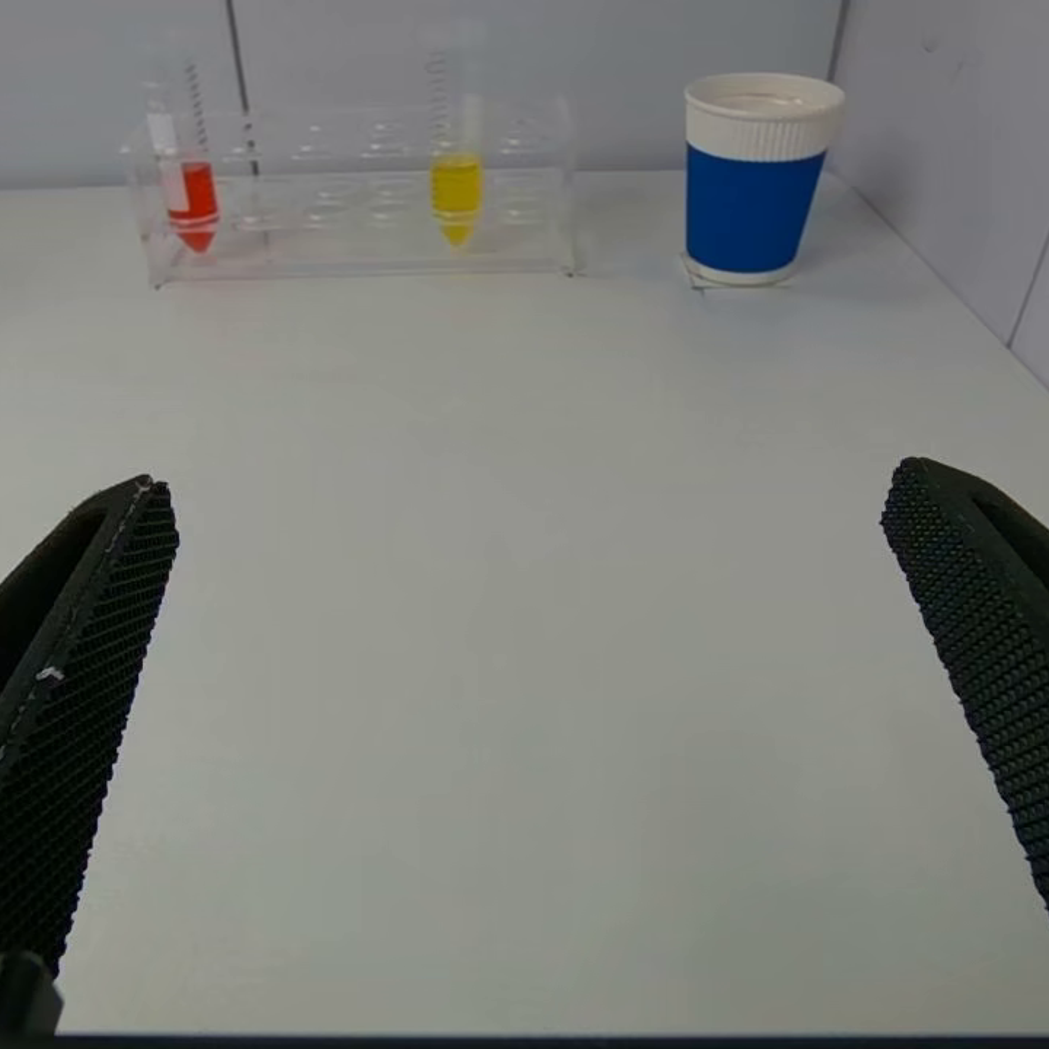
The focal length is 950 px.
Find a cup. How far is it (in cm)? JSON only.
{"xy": [758, 114], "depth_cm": 44.0}
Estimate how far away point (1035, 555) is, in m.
0.10
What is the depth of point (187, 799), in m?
0.26
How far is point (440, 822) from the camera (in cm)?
24.9
